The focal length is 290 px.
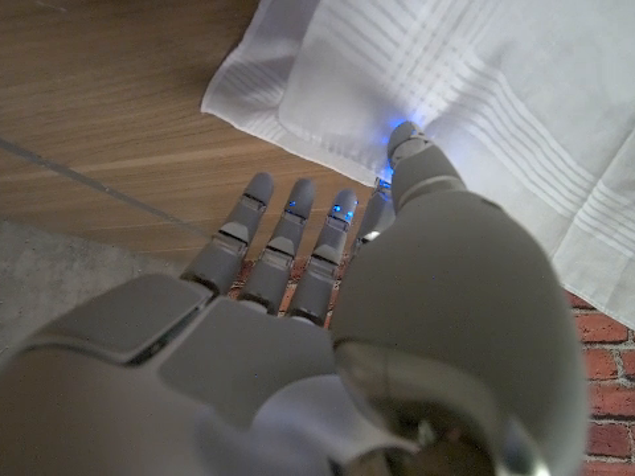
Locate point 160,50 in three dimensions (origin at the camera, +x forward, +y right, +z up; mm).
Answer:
(173, -88, 98)

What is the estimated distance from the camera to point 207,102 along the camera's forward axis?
20.9 cm

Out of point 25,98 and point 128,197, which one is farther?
point 128,197

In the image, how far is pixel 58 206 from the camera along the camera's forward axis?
0.397 meters

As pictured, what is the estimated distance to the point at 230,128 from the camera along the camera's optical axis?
9.48 inches

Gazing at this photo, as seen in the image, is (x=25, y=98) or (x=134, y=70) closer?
(x=134, y=70)

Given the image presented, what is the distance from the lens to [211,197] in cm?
37.5

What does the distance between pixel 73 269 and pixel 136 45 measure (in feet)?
1.678

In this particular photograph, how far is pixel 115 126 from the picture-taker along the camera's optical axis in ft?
0.775

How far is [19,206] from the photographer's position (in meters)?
0.393

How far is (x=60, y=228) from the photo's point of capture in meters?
0.486

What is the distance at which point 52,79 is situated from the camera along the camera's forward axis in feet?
0.631

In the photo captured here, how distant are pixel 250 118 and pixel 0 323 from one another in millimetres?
489

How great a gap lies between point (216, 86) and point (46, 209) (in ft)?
1.197

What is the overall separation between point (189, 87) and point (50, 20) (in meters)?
0.067

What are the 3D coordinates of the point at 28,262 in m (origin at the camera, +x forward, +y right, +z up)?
(0.465, -0.443, -0.036)

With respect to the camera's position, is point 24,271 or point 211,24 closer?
point 211,24
